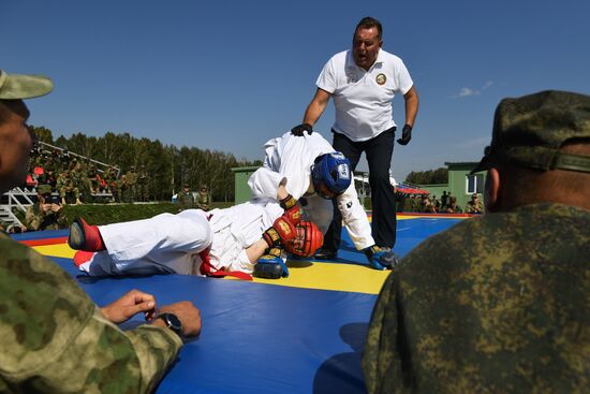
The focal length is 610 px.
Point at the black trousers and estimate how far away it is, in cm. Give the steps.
Pixel: (377, 184)
Endpoints: (372, 139), (375, 243)
Apparent size = √((375 - 372)² + (243 - 139)²) = 104 px
Real size ≈ 79.2 cm
Distance from the camera = focal length · real size / apparent size = 610 · 79.2 / 104 = 464.5 cm
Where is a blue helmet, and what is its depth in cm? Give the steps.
Pixel: (330, 174)
Endpoints: (325, 198), (336, 151)
Apparent size = √((336 - 325)² + (198 - 151)²) = 48 px
Real size ≈ 31.2 cm
Distance from the camera = focal length · real size / apparent size = 610 · 31.2 / 48 = 396.5 cm
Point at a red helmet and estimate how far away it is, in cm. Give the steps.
Pixel: (305, 239)
Endpoints: (293, 253), (316, 225)
Apparent size = √((316 - 293)² + (253 - 225)²) = 36 px
Real size ≈ 24.2 cm
Distance from the camera = focal length · real size / apparent size = 610 · 24.2 / 36 = 410.1 cm
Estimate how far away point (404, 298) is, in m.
2.010
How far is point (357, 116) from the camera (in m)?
4.745
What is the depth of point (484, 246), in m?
1.981
